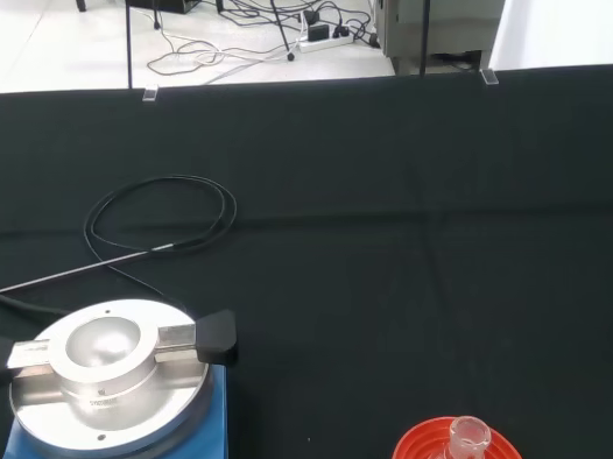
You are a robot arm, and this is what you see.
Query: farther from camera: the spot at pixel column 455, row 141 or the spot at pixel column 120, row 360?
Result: The spot at pixel column 455, row 141.
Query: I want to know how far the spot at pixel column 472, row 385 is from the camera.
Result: Approximately 61.3cm.
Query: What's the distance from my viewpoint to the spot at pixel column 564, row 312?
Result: Approximately 67.9cm.
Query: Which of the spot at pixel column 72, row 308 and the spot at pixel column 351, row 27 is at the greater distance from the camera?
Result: The spot at pixel column 351, row 27.
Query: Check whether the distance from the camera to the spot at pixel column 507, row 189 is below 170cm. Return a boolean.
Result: True
